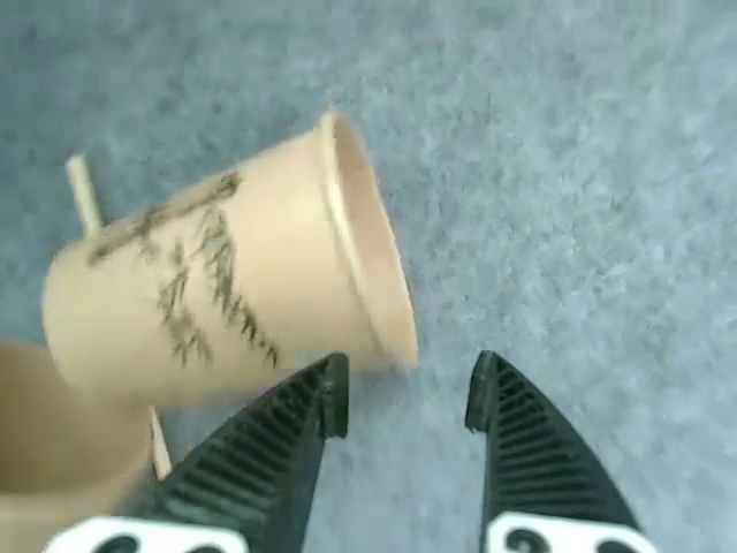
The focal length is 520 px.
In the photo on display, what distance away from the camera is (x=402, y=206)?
18.8cm

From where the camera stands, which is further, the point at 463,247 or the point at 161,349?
the point at 463,247

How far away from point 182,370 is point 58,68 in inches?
4.87

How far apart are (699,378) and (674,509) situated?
0.169ft

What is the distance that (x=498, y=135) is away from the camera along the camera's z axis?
184mm

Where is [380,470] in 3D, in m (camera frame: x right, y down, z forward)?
(-0.001, 0.074, 0.199)

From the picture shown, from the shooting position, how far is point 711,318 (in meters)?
0.188

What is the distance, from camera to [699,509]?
0.642 ft

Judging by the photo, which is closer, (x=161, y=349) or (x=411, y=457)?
(x=161, y=349)

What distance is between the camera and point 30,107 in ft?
0.612

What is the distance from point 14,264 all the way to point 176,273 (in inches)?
4.07

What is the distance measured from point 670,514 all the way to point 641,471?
0.067ft

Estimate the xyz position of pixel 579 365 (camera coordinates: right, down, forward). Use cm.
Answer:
(7.2, 3.3, 19.2)

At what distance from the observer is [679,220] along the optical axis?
0.185 m

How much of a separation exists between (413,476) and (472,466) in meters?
0.023

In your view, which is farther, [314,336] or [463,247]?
[463,247]

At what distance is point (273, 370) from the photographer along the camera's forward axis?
144 mm

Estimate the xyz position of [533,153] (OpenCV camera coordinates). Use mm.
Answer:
(53, -43, 184)

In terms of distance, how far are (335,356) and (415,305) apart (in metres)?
0.063

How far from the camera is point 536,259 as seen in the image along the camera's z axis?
0.188m

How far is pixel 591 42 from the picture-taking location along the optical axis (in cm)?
17.9
